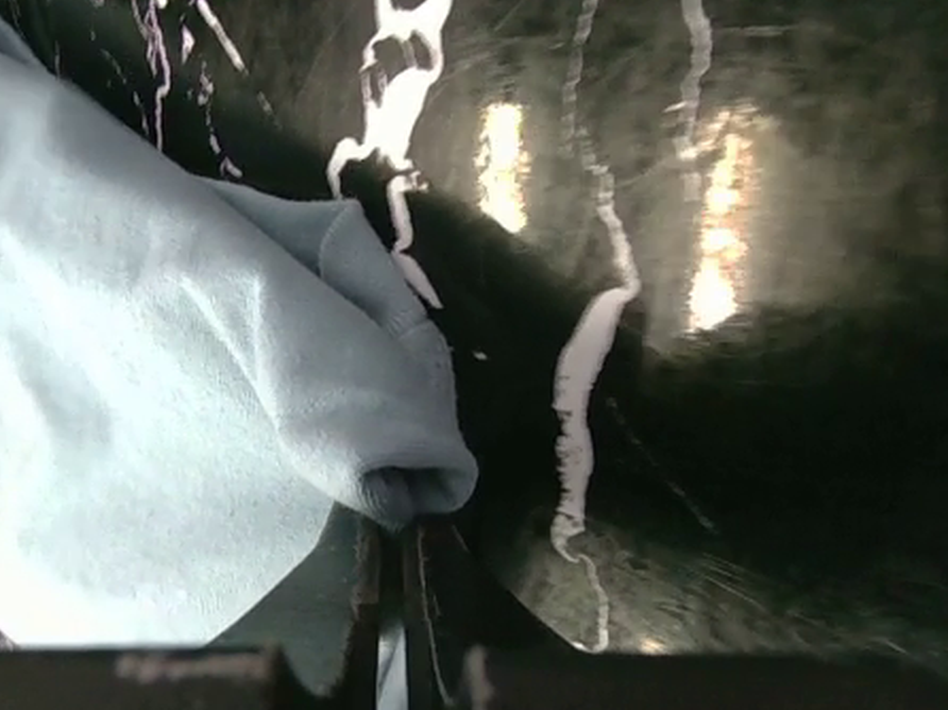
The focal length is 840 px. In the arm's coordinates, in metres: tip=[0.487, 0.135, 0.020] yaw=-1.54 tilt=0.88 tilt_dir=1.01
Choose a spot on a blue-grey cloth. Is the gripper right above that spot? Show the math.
Blue-grey cloth: at (132, 368)
Where the gripper would land: (435, 476)
Error right in the picture ~ -0.064 m
Error up in the picture ~ 0.011 m
Picture right, in the arm's axes = (cos(yaw), sin(yaw)) = (cos(-1.54), sin(-1.54)) = (0.031, -1.000)
Picture up, in the arm's axes = (-sin(yaw), cos(yaw)) = (1.000, 0.031)
Move = error right * picture right + error up * picture up = -0.064 * (0.031, -1.000) + 0.011 * (1.000, 0.031) = (0.009, 0.064) m
Goal = tip + move = (0.487, 0.135) + (0.009, 0.064) = (0.496, 0.199) m
Length of the move = sqrt(0.009**2 + 0.064**2) = 0.065 m
Lined up (within 0.02 m)? 0.065 >= 0.02, so no
